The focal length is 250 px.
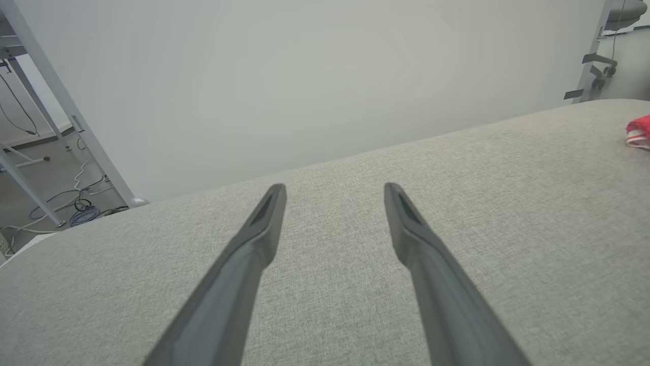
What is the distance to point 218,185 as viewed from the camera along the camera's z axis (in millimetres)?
606

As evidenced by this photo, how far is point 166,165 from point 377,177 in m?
0.501

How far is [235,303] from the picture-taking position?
6.2 centimetres

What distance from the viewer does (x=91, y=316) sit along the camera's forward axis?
0.616 ft

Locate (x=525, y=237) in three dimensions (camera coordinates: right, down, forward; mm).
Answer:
(157, 49, 188)

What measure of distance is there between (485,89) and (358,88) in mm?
323

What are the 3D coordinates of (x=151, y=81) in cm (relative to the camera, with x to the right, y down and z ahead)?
(-33.1, -17.8, 46.4)

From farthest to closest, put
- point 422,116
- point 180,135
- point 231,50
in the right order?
point 422,116, point 180,135, point 231,50

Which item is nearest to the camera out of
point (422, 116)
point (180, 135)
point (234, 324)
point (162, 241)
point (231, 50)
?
point (234, 324)

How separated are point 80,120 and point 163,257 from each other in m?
0.459

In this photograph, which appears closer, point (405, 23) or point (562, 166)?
point (562, 166)

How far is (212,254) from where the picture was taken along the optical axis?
0.738 ft

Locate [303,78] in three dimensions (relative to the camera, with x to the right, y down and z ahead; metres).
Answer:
(-0.042, -0.198, 0.510)

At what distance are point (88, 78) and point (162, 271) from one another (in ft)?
1.500

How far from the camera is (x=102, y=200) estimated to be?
45.60 inches

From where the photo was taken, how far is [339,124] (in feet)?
1.891

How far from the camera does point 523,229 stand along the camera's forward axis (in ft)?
0.639

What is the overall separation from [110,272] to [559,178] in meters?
0.448

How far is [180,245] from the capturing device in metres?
0.243

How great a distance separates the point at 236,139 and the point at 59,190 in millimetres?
1528

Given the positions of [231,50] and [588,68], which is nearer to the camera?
[231,50]

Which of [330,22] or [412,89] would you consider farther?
[412,89]

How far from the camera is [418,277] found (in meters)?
0.074
